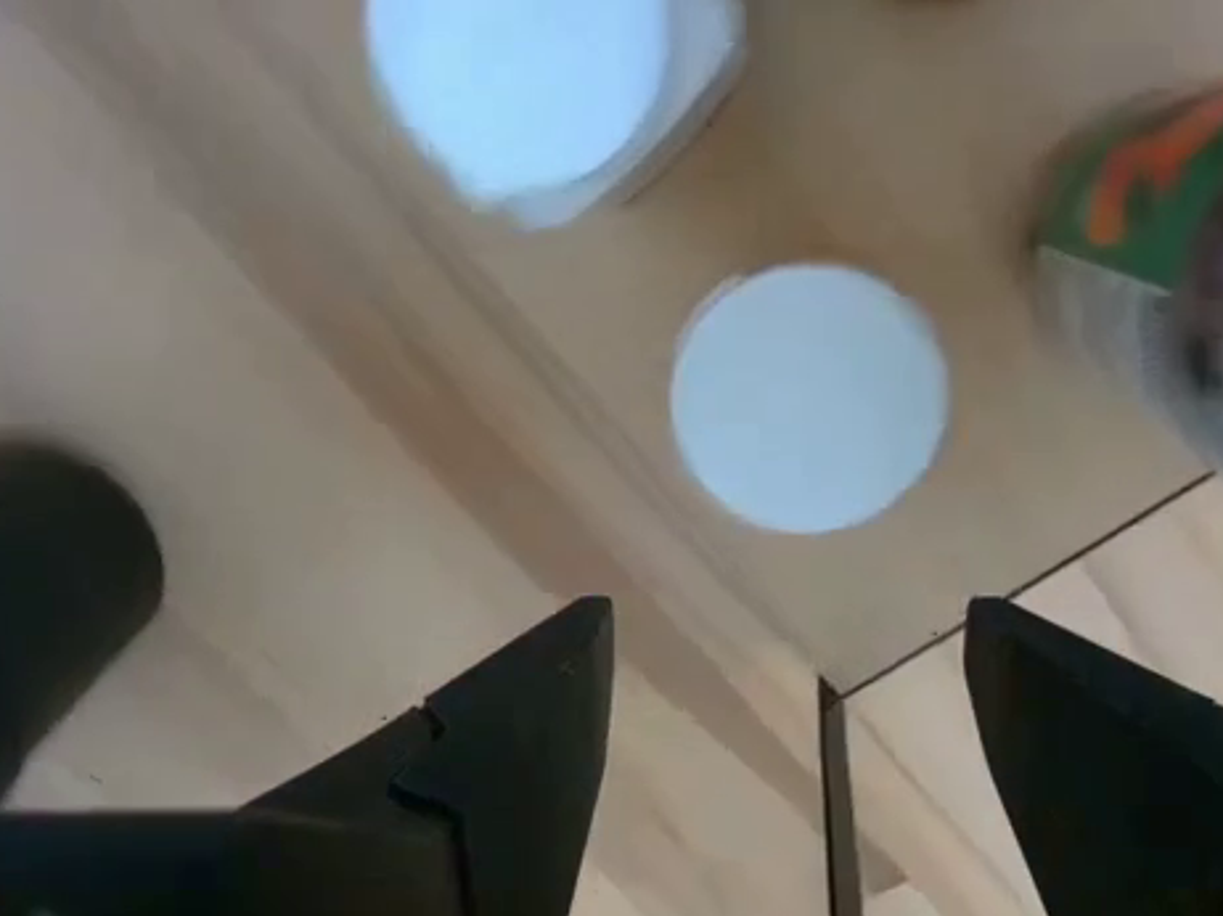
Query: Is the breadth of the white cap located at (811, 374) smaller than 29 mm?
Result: nope
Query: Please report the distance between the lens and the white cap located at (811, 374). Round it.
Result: about 0.14 m
